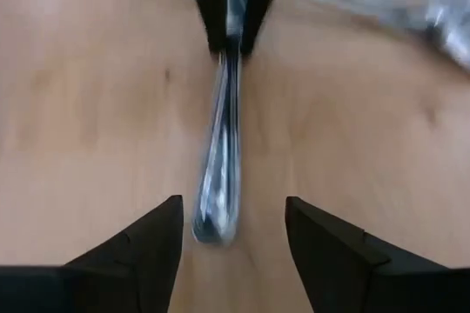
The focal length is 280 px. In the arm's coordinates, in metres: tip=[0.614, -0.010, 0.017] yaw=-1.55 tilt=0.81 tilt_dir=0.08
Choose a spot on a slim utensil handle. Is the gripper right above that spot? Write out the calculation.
Slim utensil handle: at (220, 165)
Where the gripper would land: (239, 214)
Error right in the image ≈ -0.008 m
Error up in the image ≈ 0.022 m
Image right, in the arm's axes = (cos(yaw), sin(yaw)) = (cos(-1.55), sin(-1.55)) = (0.021, -1.000)
Image up, in the arm's axes = (-sin(yaw), cos(yaw)) = (1.000, 0.021)
Move = error right × image right + error up × image up = -0.008 × (0.021, -1.000) + 0.022 × (1.000, 0.021) = (0.022, 0.008) m
Target = tip + move = (0.614, -0.010) + (0.022, 0.008) = (0.636, -0.002) m
Distance to move = √(0.022² + 0.008²) = 0.023 m
Lined up (within 0.02 m)? 0.023 ≥ 0.02, so no
